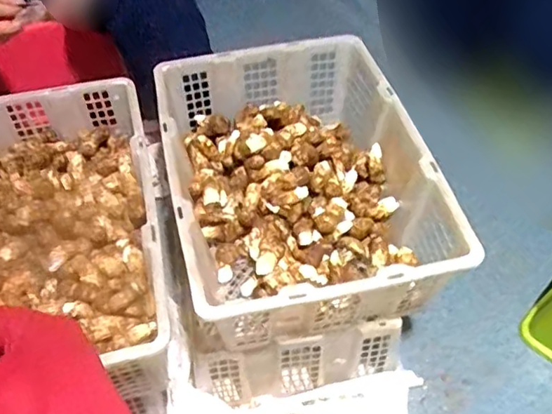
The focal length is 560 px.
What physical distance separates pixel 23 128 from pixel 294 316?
21.90 inches

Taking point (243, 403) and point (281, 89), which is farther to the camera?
point (281, 89)

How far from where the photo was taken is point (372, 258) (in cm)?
82.8

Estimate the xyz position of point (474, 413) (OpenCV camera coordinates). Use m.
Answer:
(0.307, 0.320, 0.870)

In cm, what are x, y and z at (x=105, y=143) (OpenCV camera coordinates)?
(-28.1, -10.5, 91.3)

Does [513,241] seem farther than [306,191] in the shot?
Yes

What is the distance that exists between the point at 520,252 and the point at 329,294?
0.587 meters

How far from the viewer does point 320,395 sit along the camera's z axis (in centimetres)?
86.6

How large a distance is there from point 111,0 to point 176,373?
75.5 centimetres

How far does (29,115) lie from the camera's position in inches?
35.05

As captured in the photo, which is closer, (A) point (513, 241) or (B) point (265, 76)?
(B) point (265, 76)

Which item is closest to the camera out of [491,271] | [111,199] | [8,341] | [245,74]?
[8,341]

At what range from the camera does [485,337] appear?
951 mm

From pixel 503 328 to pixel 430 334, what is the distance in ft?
0.417

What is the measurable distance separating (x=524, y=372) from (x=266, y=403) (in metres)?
0.422

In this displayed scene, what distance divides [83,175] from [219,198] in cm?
22.3

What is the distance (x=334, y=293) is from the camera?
635 mm

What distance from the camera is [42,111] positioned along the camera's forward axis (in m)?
0.885

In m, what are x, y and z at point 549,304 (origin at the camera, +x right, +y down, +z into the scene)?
(0.450, 0.161, 0.929)

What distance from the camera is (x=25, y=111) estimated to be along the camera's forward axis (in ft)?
2.893

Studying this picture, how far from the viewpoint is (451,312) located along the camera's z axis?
0.980 m

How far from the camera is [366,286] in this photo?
2.095ft

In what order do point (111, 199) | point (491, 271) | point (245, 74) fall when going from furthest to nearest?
point (491, 271)
point (245, 74)
point (111, 199)
